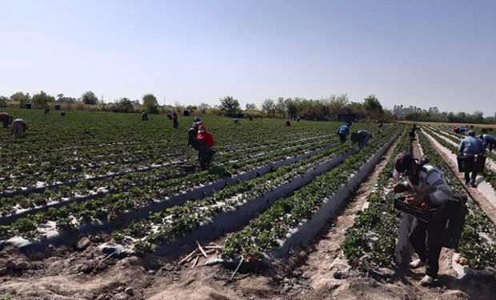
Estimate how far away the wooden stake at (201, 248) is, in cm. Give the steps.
Edge pixels: (195, 241), (207, 257)
True span ≈ 37.2 cm
Span in the image = √((207 - 195)² + (257 - 241)²) = 20 px
Focal length ≈ 380 px
Depth = focal length × true span / span in the image = 380 × 37.2 / 20 = 706.8 cm
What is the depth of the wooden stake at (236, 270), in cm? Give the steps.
Edge pixels: (243, 256), (230, 280)
True span ≈ 44.0 cm
Span in the image = √((243 - 230)² + (280 - 256)²) = 27 px
Depth = focal length × true span / span in the image = 380 × 44.0 / 27 = 619.3 cm
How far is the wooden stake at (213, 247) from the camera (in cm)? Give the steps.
Edge pixels: (202, 247), (222, 247)
True span ≈ 37.6 cm
Span in the image = 222 - 202 = 20 px
Depth = focal length × true span / span in the image = 380 × 37.6 / 20 = 714.4 cm
